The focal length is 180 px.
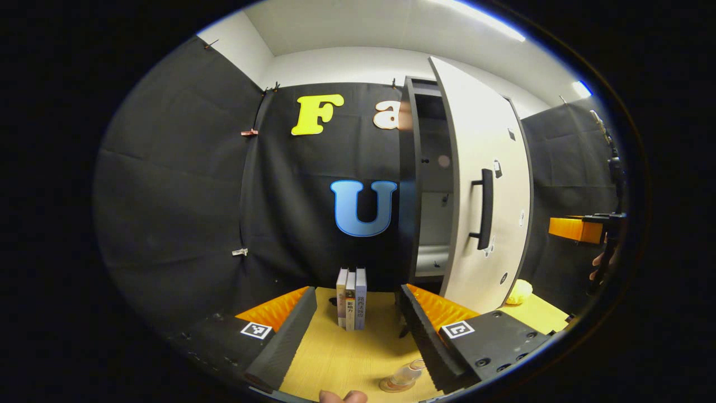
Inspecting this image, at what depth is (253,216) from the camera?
0.849m

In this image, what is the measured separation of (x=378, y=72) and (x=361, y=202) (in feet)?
3.409

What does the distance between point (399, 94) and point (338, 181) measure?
0.760m

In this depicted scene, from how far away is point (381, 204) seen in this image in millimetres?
877

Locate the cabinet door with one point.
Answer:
(486,202)

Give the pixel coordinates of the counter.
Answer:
(336,358)

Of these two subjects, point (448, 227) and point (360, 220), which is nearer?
point (448, 227)

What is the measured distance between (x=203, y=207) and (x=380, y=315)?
0.932m

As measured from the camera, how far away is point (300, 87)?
2.932 ft

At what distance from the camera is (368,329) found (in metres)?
0.532

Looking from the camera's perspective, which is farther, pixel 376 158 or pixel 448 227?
pixel 376 158

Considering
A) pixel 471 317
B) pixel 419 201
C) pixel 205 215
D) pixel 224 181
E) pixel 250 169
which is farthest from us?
pixel 250 169

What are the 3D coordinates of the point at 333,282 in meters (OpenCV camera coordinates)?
(-0.131, 0.495, 0.891)

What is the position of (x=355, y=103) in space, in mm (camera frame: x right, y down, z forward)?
(-8, -673, 911)

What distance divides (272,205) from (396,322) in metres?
0.878

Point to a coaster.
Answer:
(397, 384)

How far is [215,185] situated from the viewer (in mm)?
628

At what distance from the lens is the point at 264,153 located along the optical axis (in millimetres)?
864

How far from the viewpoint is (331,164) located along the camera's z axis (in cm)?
89.6

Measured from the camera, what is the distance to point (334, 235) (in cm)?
89.0
